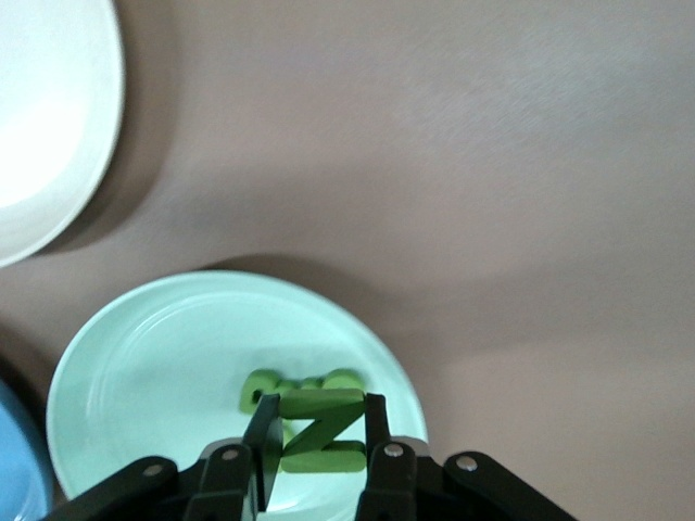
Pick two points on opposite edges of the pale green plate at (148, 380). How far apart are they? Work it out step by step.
True size ≈ 17.7 cm
Edge pixels: (49, 398), (381, 344)
Apparent size = √((381 - 49)² + (398 - 344)²) = 336 px
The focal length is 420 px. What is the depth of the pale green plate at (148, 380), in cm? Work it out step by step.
Distance from the camera = focal length × true size / apparent size = 420 × 17.7 / 336 = 22.1 cm
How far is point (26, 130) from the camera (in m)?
0.210
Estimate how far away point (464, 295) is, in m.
0.221
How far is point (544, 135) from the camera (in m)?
0.199
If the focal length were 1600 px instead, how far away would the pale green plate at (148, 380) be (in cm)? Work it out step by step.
Distance from the camera = focal length × true size / apparent size = 1600 × 17.7 / 336 = 84.3 cm
